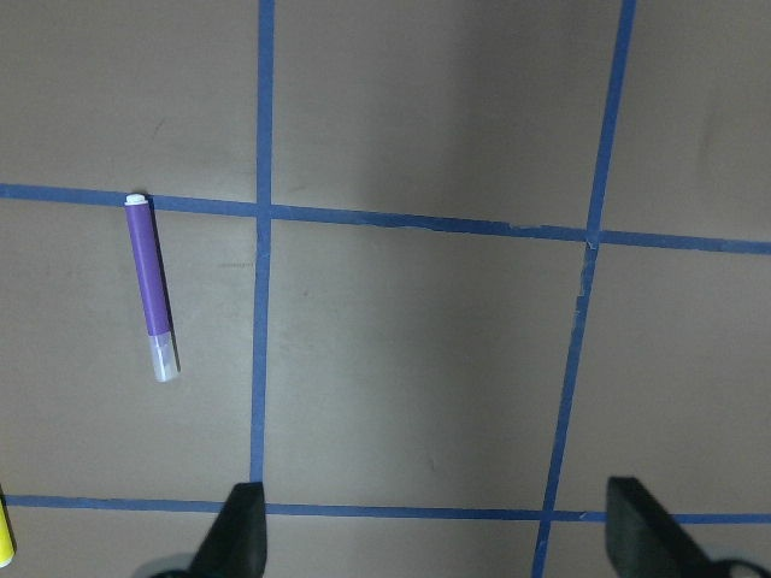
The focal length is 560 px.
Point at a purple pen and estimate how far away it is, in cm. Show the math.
Position in the image: (137, 210)
Endpoints: (134, 193), (168, 379)
Span in the image = √((168 - 134)² + (379 - 193)²) = 189 px
Actual span ≈ 13.8 cm
Depth = focal length × actual span / span in the image = 560 × 13.8 / 189 = 40.9 cm
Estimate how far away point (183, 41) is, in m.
0.357
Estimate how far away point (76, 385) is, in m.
0.418
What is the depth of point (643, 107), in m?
0.393
